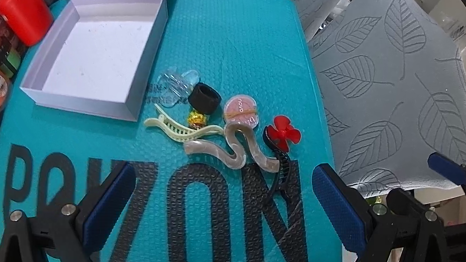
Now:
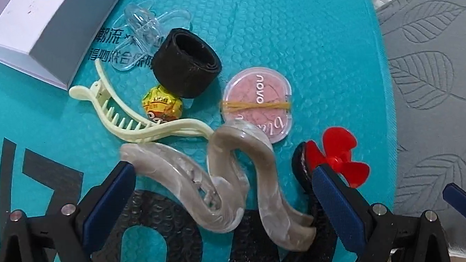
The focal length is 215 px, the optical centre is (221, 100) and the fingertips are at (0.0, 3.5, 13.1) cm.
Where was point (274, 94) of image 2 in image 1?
[248, 106]
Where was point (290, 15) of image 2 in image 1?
[252, 61]
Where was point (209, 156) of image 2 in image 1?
[227, 136]
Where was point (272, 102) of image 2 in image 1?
[247, 110]
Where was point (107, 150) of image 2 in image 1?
[171, 148]
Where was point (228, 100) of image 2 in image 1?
[226, 113]
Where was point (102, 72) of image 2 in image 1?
[161, 109]
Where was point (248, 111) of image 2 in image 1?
[237, 116]
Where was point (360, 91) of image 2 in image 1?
[298, 96]
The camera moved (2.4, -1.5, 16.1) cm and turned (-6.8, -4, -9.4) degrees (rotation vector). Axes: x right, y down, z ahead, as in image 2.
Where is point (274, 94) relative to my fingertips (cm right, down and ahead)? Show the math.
Match in image 1: (248, 106)
Lens distortion: too large to triangulate
Depth by eye ~ 14.9 cm
Right of the camera = (x - centre x) * depth / focal length = (274 - 221) * 14.9 / 215 = 3.7 cm
Down from the camera = (y - centre y) * depth / focal length = (94 - 100) * 14.9 / 215 = -0.4 cm
Offset = (right, down, depth) - fingertips = (3.7, -0.4, 14.9) - (0.0, 3.5, 13.1) = (3.7, -3.9, 1.8) cm
Between the fingers? no
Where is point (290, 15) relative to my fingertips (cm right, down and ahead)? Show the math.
Match in image 1: (252, 61)
Lens distortion: too large to triangulate
Depth by eye ~ 18.7 cm
Right of the camera ~ 6.6 cm
Down from the camera ~ -8.2 cm
Offset = (right, down, depth) - fingertips = (6.6, -8.2, 18.7) - (0.0, 3.5, 13.1) = (6.6, -11.7, 5.6) cm
Between the fingers? no
